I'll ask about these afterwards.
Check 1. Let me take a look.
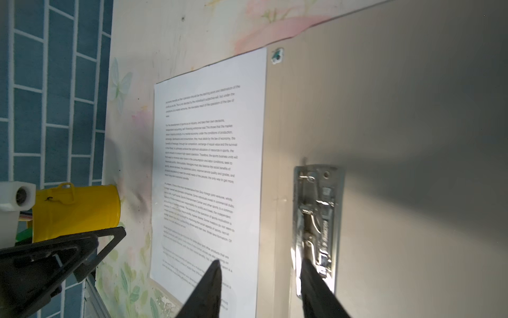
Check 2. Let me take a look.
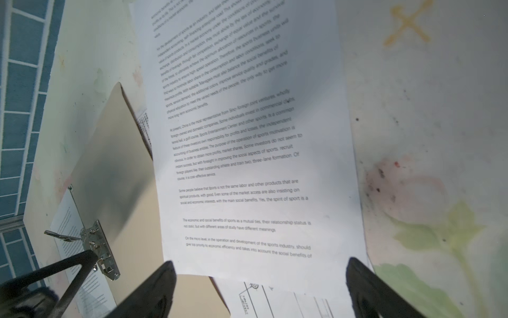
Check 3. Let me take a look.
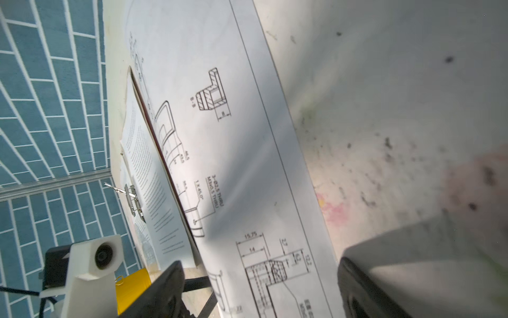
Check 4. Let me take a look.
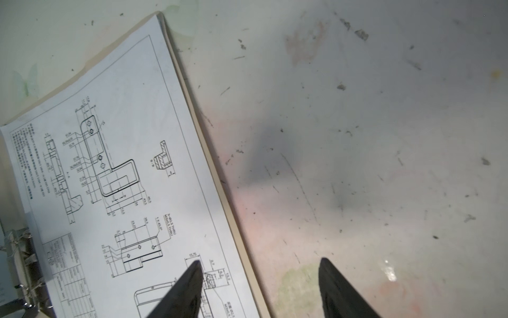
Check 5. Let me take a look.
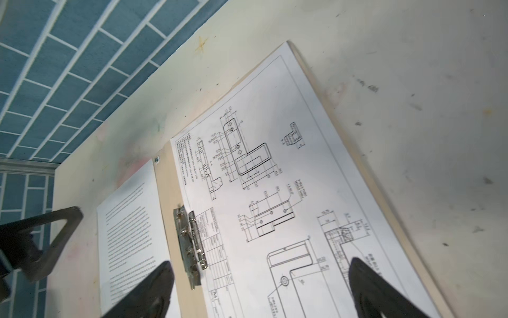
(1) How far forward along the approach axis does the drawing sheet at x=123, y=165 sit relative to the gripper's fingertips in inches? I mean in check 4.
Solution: The drawing sheet at x=123, y=165 is 3.3 in ahead.
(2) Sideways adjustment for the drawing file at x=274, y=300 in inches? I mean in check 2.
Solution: 0.6 in right, more or less.
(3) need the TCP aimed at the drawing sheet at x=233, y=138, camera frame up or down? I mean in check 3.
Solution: Nudge it up.
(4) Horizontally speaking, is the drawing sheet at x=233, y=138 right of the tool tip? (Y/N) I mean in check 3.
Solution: N
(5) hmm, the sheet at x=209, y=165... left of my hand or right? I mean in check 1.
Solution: Left, that's it.
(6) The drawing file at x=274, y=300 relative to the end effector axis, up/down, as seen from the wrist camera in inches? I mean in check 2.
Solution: Offset is 3.4 in down.
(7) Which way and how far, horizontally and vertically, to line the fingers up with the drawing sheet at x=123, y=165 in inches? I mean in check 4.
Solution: Roughly 4.7 in left and 0.6 in up.
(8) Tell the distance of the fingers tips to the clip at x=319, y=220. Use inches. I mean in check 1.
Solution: About 3.0 in from the clip at x=319, y=220.
